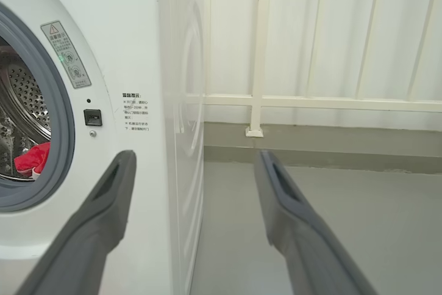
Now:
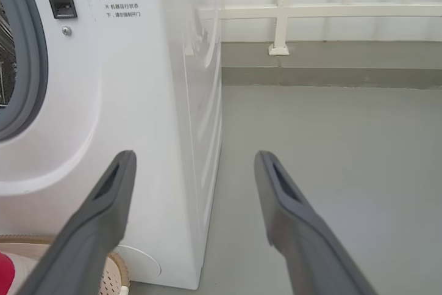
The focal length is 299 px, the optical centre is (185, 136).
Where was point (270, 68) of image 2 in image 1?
[247, 148]
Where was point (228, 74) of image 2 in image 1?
[210, 152]
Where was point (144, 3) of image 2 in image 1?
[151, 122]
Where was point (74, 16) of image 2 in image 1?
[99, 124]
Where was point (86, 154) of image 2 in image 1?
hidden
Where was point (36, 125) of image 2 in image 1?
[53, 200]
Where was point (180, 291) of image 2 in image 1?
out of view
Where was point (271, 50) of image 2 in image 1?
[248, 132]
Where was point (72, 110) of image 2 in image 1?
[86, 189]
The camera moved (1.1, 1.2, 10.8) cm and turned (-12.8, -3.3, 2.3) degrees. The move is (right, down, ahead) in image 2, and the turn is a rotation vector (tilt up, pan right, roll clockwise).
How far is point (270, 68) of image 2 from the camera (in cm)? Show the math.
Same point in image 1: (247, 148)
Lens distortion: small
With the camera's turn undone = (247, 148) rotated by (12.8, 3.3, -2.3) degrees = (266, 77)
Shift in y = 77 - 68 = 9 px, too small to triangulate
Depth ~ 108.7 cm
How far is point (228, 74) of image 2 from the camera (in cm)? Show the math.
Same point in image 1: (210, 152)
Lens distortion: small
With the camera's turn undone = (210, 152) rotated by (12.8, 3.3, -2.3) degrees = (227, 83)
Shift in y = 83 - 74 = 9 px, too small to triangulate
Depth ~ 112.8 cm
